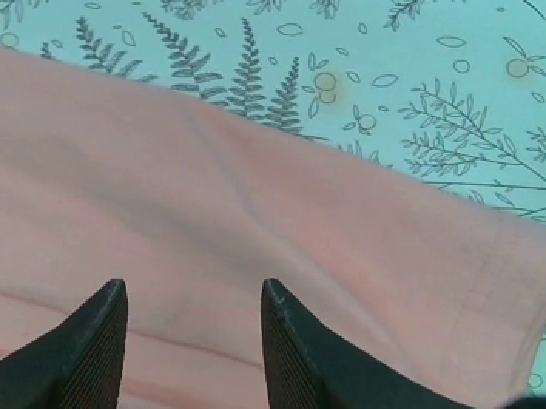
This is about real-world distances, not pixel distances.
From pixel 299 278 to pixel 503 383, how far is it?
9.2cm

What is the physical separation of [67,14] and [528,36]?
0.640ft

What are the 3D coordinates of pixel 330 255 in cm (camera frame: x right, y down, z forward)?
(2.2, 2.0, 24.1)

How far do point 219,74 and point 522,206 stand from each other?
13.4 centimetres

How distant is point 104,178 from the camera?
24.2 cm

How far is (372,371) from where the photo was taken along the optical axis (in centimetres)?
9.2

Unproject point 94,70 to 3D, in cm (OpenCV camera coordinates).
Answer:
(-7.7, -5.8, 25.6)

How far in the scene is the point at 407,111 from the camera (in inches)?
10.19

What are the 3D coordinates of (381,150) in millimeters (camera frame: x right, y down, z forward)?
(44, -22, 257)

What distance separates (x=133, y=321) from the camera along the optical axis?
0.241 m

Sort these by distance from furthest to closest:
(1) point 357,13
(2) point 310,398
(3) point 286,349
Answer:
(1) point 357,13
(3) point 286,349
(2) point 310,398

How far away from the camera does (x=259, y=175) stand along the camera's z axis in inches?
9.50

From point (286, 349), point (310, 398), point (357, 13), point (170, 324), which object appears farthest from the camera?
point (357, 13)

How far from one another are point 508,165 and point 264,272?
4.28 inches

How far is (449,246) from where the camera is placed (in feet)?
0.805

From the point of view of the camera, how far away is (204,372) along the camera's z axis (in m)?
0.243

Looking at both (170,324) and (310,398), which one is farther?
(170,324)

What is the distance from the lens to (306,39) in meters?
0.260

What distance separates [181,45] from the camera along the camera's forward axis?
0.259 m

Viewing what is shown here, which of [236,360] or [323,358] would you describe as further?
[236,360]

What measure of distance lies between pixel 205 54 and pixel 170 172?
0.056 m

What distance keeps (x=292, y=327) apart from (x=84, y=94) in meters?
0.169

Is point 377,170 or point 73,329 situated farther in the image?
point 377,170
